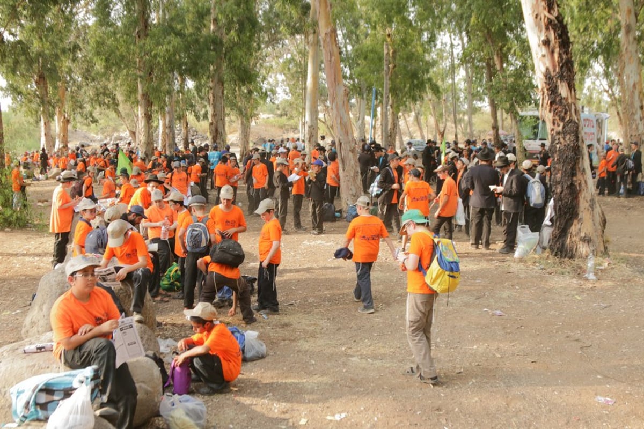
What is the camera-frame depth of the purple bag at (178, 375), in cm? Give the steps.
Opposite edges: (181, 363), (182, 395)
Real span across the line of sight: about 29.0 cm
Apparent span = sqrt((182 - 181)^2 + (395 - 363)^2) = 32 px
Focal length: about 610 px
Distance from the camera = focal length * real span / apparent span = 610 * 29.0 / 32 = 552.8 cm
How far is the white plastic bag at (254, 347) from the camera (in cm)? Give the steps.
Opposite edges: (252, 330), (252, 361)
Real span across the line of sight: about 33.8 cm
Apparent span = 361 - 330 = 31 px
Distance from the camera = focal length * real span / apparent span = 610 * 33.8 / 31 = 665.1 cm
